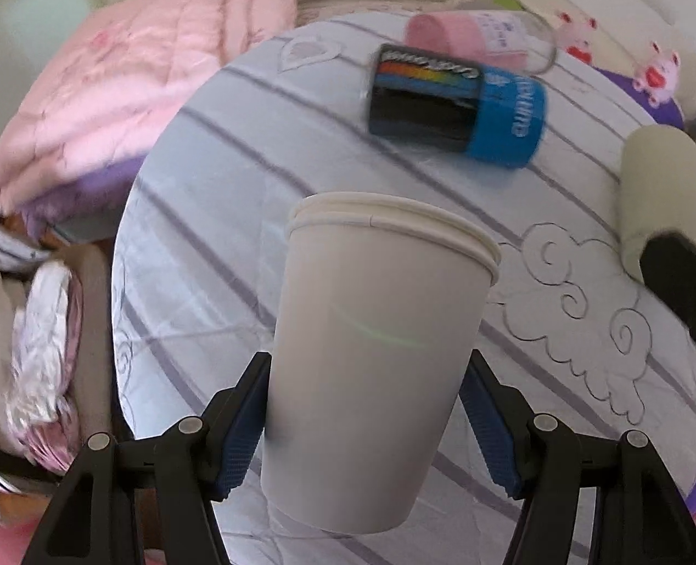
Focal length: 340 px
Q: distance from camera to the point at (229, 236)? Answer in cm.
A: Approximately 18.8 centimetres.
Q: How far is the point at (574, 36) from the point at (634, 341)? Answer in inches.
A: They're about 23.0 inches apart.
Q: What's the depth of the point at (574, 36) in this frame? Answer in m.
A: 0.387 metres, roughly.
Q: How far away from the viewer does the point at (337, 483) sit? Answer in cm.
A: Roughly 8.2 centimetres.
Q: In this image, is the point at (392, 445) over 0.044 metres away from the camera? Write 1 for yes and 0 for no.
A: 1
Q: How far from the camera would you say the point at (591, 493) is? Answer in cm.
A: 12.6 centimetres from the camera.
